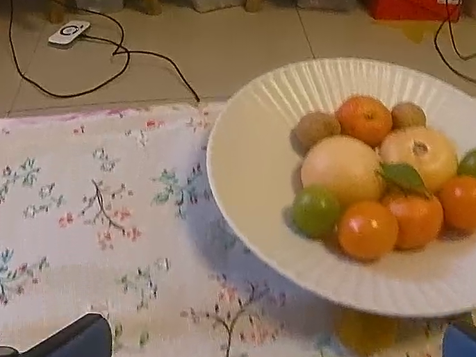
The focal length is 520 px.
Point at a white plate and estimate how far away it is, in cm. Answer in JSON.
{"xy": [252, 158], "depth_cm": 31.0}
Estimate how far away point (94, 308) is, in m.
0.260
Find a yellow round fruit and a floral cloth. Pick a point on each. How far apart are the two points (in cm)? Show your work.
Yellow round fruit: pixel (341, 164), depth ≈ 29.1 cm
Floral cloth: pixel (33, 224), depth ≈ 29.4 cm
Gap across the image ≈ 19.0 cm
Depth gap = 29.4 - 29.1 = 0.3 cm
Distance = sqrt(gap across the image^2 + depth gap^2) = sqrt(19.0^2 + 0.3^2) = 19.0 cm
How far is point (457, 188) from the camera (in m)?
0.286
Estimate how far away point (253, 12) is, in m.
1.119
